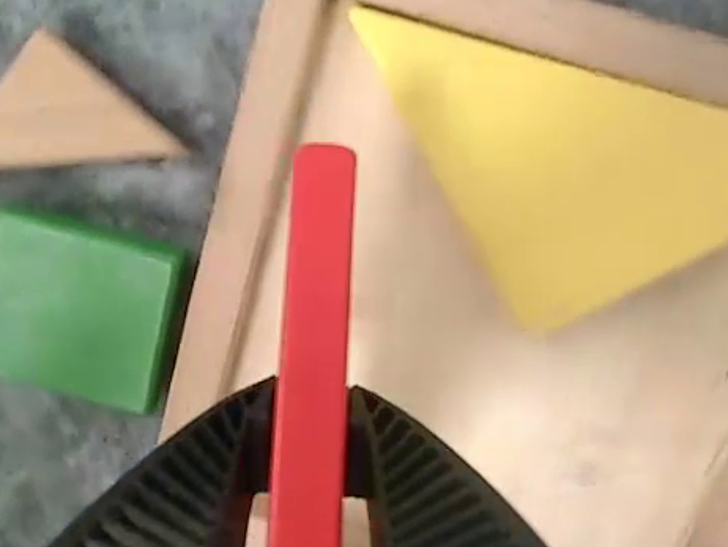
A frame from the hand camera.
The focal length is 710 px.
Can you estimate how far the spot at (270, 65) is from the square wooden tray at pixel (251, 183)? I need it in cm.

Approximately 2.3 cm.

What's the camera's distance to the square wooden tray at pixel (251, 183)? I need it in cm.

Approximately 14.3 cm.

How far into the scene is the spot at (92, 279), counting from the camera? I need it in cm.

Approximately 14.0 cm.

In three-dimensional space, how far apart are the yellow triangle at pixel (582, 177) and the spot at (594, 301)? I need it in cm.

Approximately 2.4 cm.

How far back from the lens is the yellow triangle at pixel (582, 177)? I need it in cm.

Approximately 13.3 cm.

